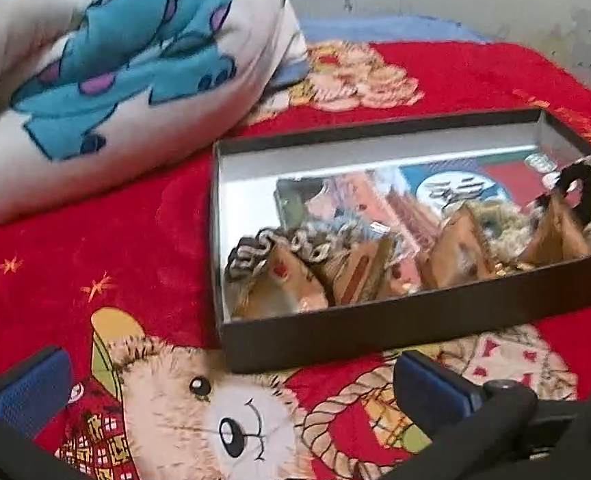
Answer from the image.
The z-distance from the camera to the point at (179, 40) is 0.423 m.
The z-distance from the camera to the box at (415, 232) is 0.359 m.
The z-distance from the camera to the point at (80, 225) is 0.403 m.
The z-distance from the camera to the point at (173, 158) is 0.471 m.
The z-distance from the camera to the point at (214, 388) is 0.264 m.
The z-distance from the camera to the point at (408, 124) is 0.439 m.
